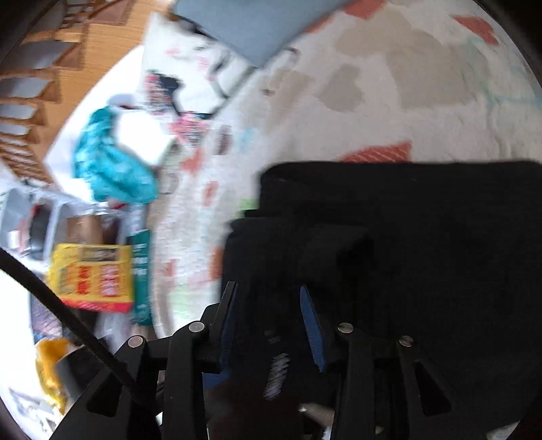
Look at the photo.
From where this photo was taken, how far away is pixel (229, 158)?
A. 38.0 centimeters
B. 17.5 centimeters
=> A.
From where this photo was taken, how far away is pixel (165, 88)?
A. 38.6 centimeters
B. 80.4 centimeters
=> A.
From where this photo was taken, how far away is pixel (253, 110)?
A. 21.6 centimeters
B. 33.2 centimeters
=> B.
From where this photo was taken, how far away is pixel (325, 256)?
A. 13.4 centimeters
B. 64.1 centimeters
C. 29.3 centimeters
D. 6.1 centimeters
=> A.
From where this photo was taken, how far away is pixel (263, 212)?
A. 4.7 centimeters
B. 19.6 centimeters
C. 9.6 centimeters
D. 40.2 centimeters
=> B.
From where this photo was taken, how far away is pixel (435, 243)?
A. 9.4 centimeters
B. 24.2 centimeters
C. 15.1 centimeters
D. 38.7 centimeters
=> A.
